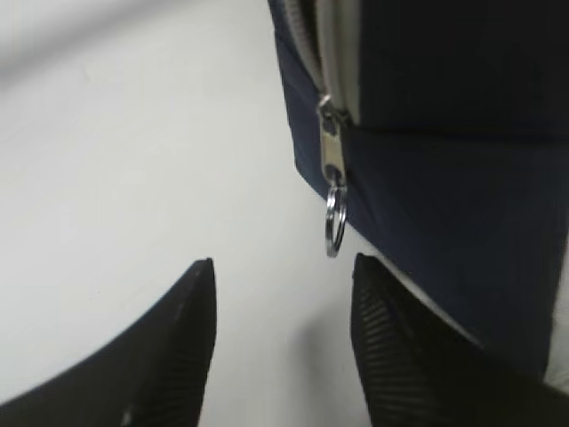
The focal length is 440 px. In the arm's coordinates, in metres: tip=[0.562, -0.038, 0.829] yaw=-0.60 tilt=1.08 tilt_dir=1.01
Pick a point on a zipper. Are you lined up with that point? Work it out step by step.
Zipper: at (323, 26)
Where the gripper would land if lowered straight down: (296, 366)
Offset right in the picture ~ 0.013 m
Offset up in the picture ~ 0.028 m
Picture right, in the arm's axes = (cos(yaw), sin(yaw)) = (cos(-0.60), sin(-0.60)) = (0.825, -0.565)
Picture up, in the arm's axes = (-sin(yaw), cos(yaw)) = (0.565, 0.825)
Move = offset right * picture right + offset up * picture up = 0.013 * (0.825, -0.565) + 0.028 * (0.565, 0.825) = (0.027, 0.016) m
Target = tip + move = (0.562, -0.038) + (0.027, 0.016) = (0.589, -0.022) m
Distance to move = sqrt(0.027**2 + 0.016**2) = 0.031 m
Lined up (within 0.02 m)? 0.031 >= 0.02, so no
